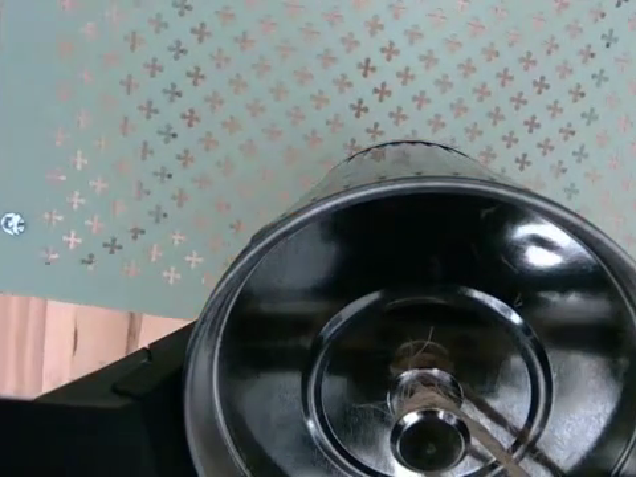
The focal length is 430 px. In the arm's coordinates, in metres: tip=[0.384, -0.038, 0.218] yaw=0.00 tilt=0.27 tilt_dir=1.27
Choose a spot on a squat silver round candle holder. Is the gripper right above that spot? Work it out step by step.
Squat silver round candle holder: at (433, 378)
Going straight down, the gripper lands at: (416, 317)
Error right in the picture ≈ -0.003 m
Error up in the picture ≈ 0.000 m
Picture right, in the arm's axes = (cos(yaw), sin(yaw)) = (cos(0.00), sin(0.00)) = (1.000, 0.000)
Picture up, in the arm's axes = (-sin(yaw), cos(yaw)) = (0.000, 1.000)
Move = error right * picture right + error up * picture up = -0.003 * (1.000, 0.000) + 0.000 * (0.000, 1.000) = (-0.003, 0.000) m
New position = tip + move = (0.384, -0.038) + (-0.003, 0.000) = (0.381, -0.038) m
Length of the move = sqrt((-0.003)^2 + 0.000^2) = 0.003 m
Lined up (within 0.02 m)? 0.003 < 0.02, so yes
